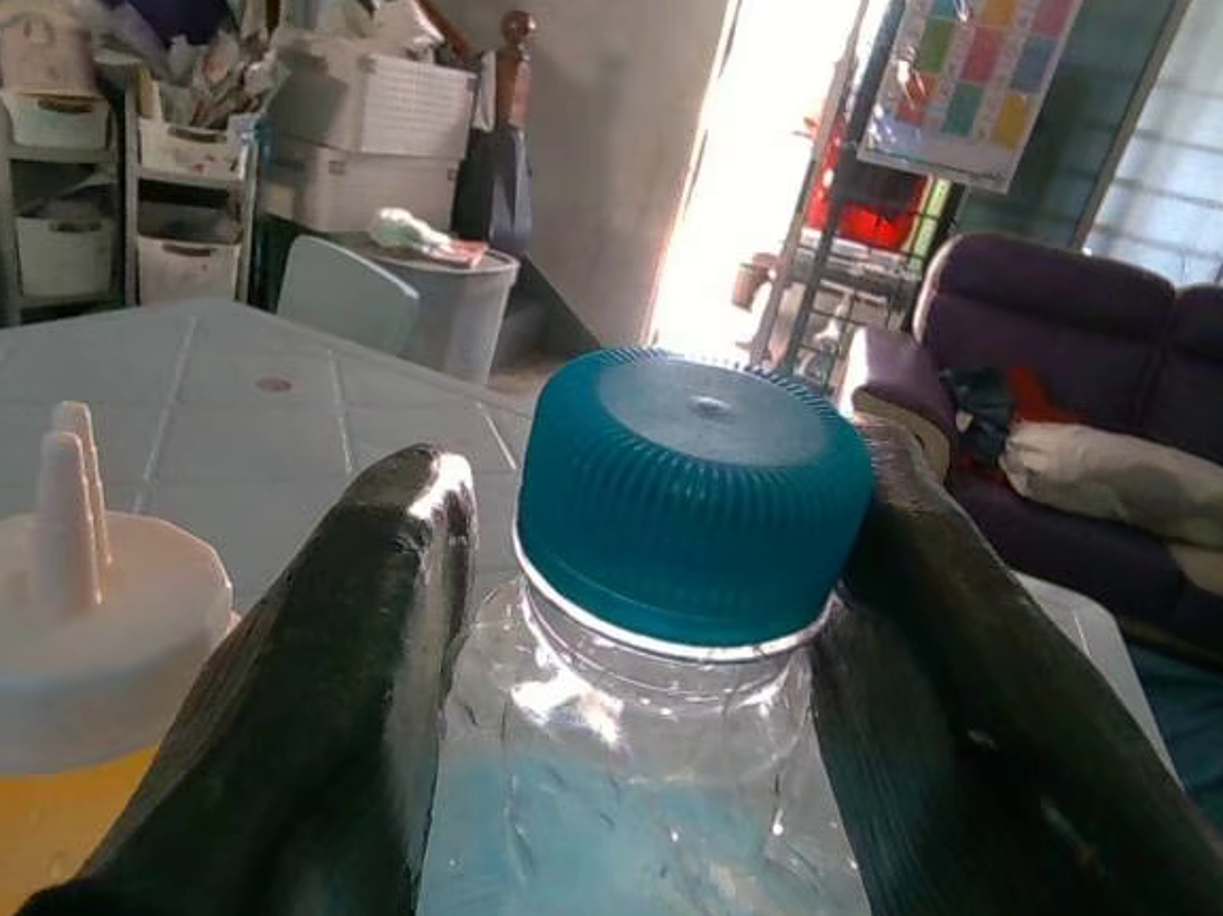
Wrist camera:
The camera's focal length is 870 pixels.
Measured from the camera, the blue ribbed cap is 68 mm away.
The blue ribbed cap is approximately 30 mm in width.
